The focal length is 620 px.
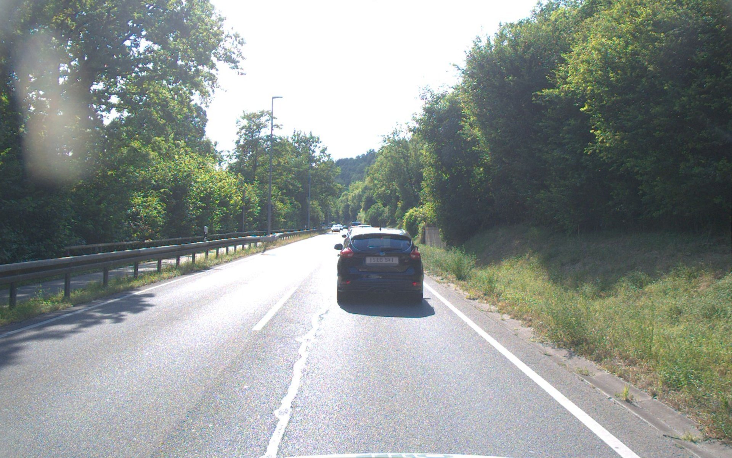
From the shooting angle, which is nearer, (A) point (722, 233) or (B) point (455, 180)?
(A) point (722, 233)

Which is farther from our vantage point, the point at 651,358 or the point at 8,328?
the point at 8,328

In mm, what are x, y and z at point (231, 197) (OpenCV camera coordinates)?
(-10051, -1883, 43966)

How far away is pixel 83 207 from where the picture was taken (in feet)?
71.1

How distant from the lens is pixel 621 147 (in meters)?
13.2

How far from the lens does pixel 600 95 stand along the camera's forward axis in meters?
13.9

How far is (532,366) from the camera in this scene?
22.4 ft

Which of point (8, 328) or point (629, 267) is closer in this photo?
point (8, 328)

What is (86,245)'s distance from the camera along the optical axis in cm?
1967

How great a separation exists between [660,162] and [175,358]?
33.1 ft

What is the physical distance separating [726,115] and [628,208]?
169 inches

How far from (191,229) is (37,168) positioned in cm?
1740

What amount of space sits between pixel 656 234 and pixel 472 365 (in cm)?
874

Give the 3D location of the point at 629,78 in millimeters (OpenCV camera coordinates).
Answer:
(5193, -2814, 12426)

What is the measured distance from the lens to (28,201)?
56.8ft

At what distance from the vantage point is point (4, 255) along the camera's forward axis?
15845mm

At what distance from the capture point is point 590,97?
46.9ft

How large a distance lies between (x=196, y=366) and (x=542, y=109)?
14565 millimetres

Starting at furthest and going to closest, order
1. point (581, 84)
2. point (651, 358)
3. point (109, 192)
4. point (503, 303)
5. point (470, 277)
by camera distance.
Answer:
1. point (109, 192)
2. point (470, 277)
3. point (581, 84)
4. point (503, 303)
5. point (651, 358)

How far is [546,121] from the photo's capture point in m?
18.1

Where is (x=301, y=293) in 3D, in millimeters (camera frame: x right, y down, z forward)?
(-1578, 1451, 13789)

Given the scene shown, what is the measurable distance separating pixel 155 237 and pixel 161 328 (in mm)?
18795

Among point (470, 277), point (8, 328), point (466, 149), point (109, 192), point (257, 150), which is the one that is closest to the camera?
point (8, 328)
